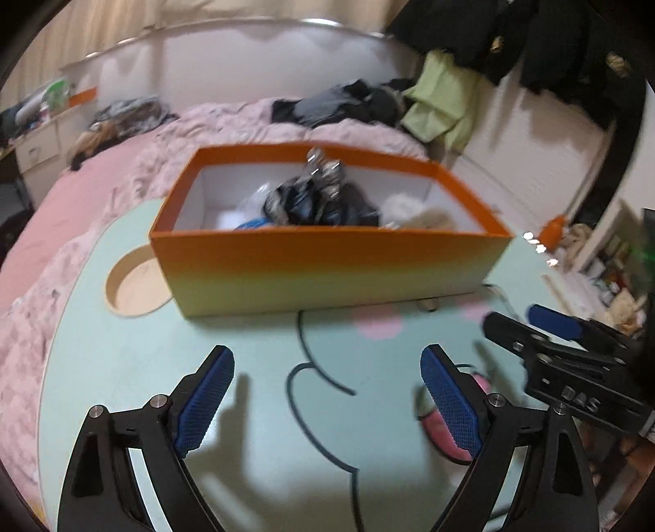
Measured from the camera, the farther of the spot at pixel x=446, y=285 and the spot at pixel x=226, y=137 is the spot at pixel x=226, y=137.
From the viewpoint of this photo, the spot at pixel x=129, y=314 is 0.134 meters away.
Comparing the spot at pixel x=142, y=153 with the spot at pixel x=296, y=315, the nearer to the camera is the spot at pixel x=296, y=315.
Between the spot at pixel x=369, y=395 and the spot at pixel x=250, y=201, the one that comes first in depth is the spot at pixel x=369, y=395.
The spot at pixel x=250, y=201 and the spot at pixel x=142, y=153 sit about 0.665 meters from each other.
